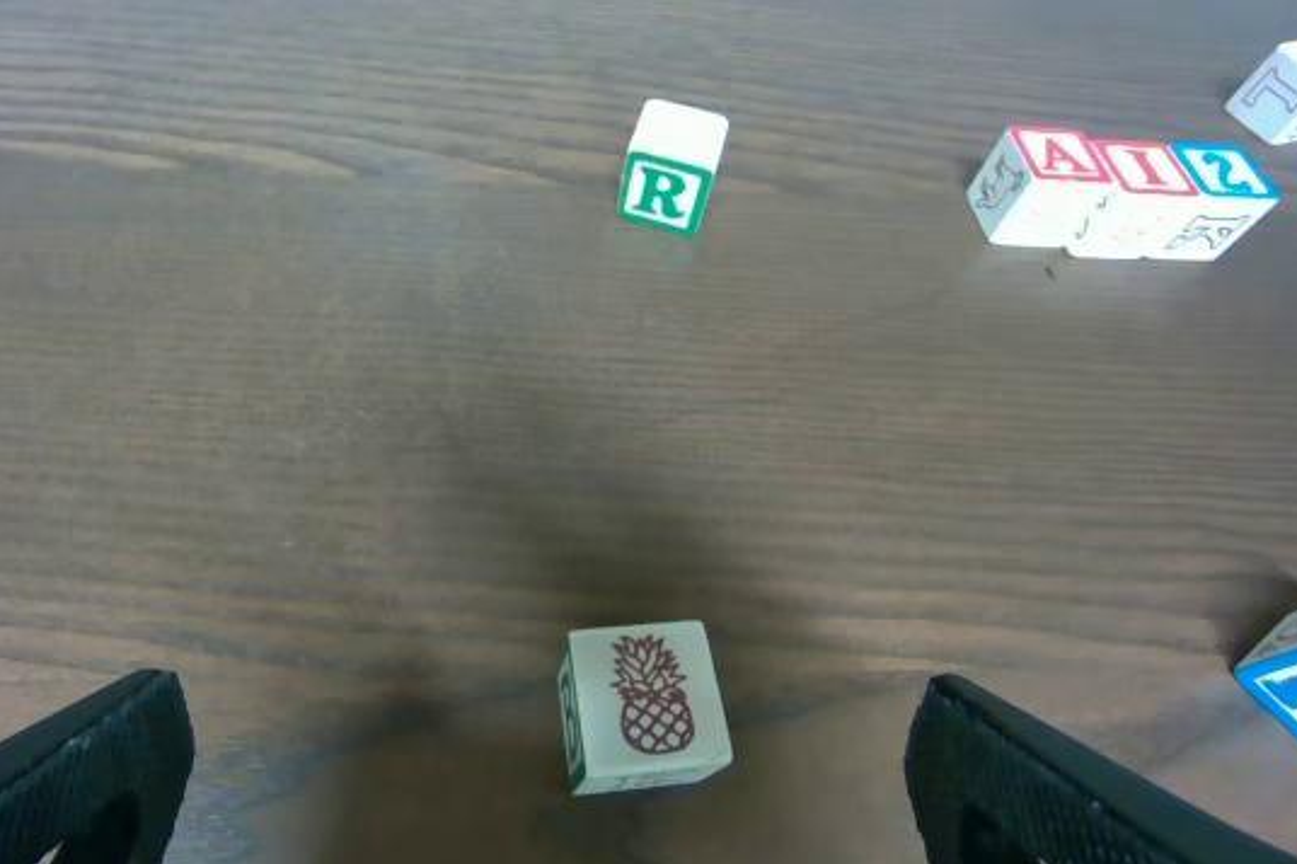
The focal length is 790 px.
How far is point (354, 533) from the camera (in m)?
0.21
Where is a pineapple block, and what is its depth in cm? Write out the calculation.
Pixel: (647, 736)
Endpoints: (634, 626), (652, 785)
Apparent size = sqrt((652 - 634)^2 + (785 - 626)^2) = 160 px
True size: about 3.1 cm
Distance = focal length * true size / apparent size = 790 * 3.1 / 160 = 15.3 cm
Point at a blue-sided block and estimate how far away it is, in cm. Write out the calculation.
Pixel: (1240, 194)
Endpoints: (1208, 260), (1231, 144)
Apparent size = sqrt((1231 - 1208)^2 + (260 - 144)^2) = 118 px
True size: about 4.1 cm
Distance = focal length * true size / apparent size = 790 * 4.1 / 118 = 27.4 cm
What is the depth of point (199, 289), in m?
0.25
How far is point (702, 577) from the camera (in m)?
0.21
